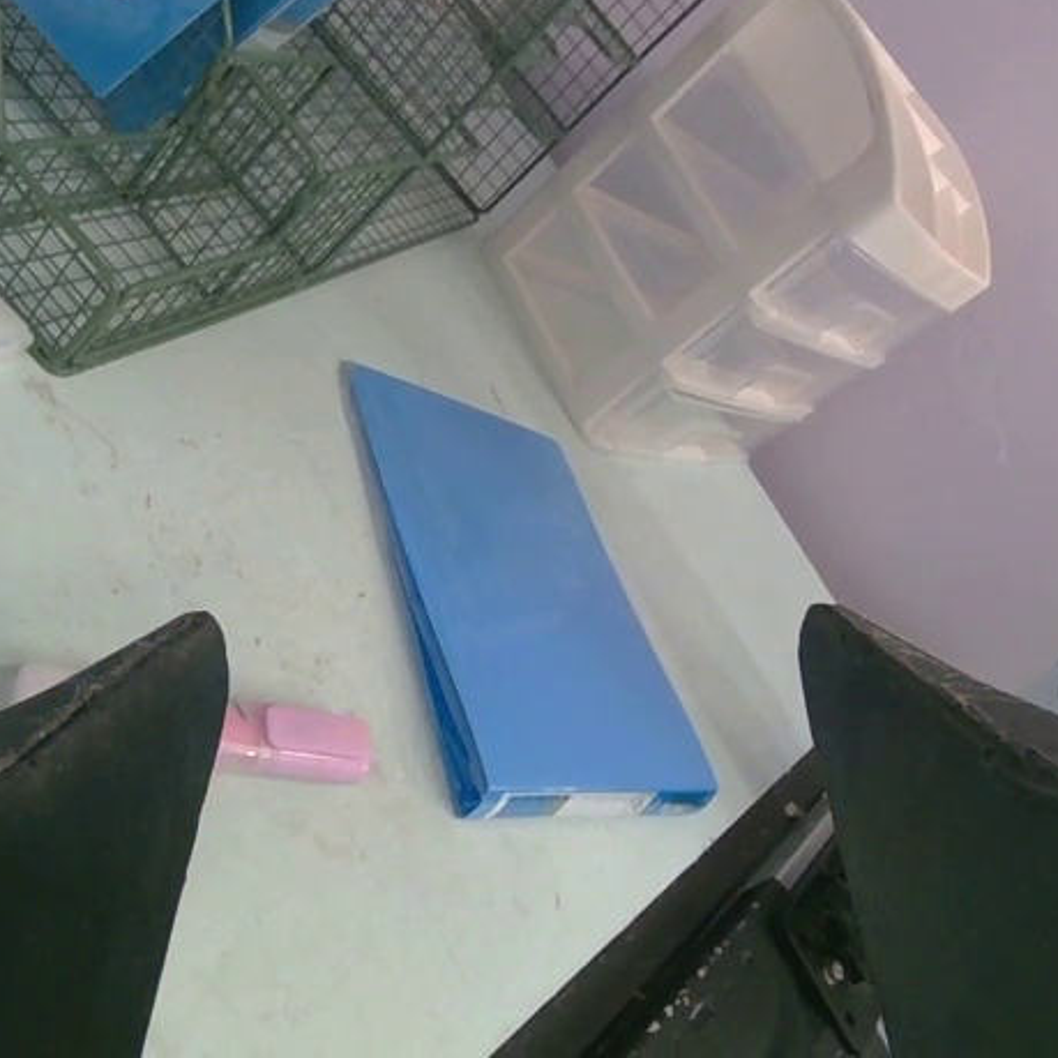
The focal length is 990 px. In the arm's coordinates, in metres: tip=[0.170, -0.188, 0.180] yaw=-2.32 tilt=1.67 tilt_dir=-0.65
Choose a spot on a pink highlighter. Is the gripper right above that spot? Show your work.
Pink highlighter: pixel (282, 741)
Where the gripper would land: (4, 983)
Error right in the picture ≈ 0.051 m
Error up in the picture ≈ 0.084 m
Picture right, in the arm's axes = (cos(yaw), sin(yaw)) = (cos(-2.32), sin(-2.32)) = (-0.681, -0.732)
Picture up, in the arm's axes = (-sin(yaw), cos(yaw)) = (0.732, -0.681)
Move = error right × picture right + error up × picture up = 0.051 × (-0.681, -0.732) + 0.084 × (0.732, -0.681) = (0.027, -0.095) m
Target = tip + move = (0.170, -0.188) + (0.027, -0.095) = (0.197, -0.283) m
Distance to move = √(0.027² + (-0.095)²) = 0.099 m
Lined up (within 0.02 m)? 0.099 ≥ 0.02, so no
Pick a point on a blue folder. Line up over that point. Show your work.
Blue folder: pixel (561, 718)
Where the gripper would land: (4, 983)
Error right in the picture ≈ 0.181 m
Error up in the picture ≈ 0.158 m
Picture right, in the arm's axes = (cos(yaw), sin(yaw)) = (cos(-2.32), sin(-2.32)) = (-0.681, -0.732)
Picture up, in the arm's axes = (-sin(yaw), cos(yaw)) = (0.732, -0.681)
Move = error right × picture right + error up × picture up = 0.181 × (-0.681, -0.732) + 0.158 × (0.732, -0.681) = (-0.008, -0.240) m
Target = tip + move = (0.170, -0.188) + (-0.008, -0.240) = (0.162, -0.428) m
Distance to move = √((-0.008)² + (-0.240)²) = 0.240 m
Already lined up (within 0.02 m)? 0.240 ≥ 0.02, so no
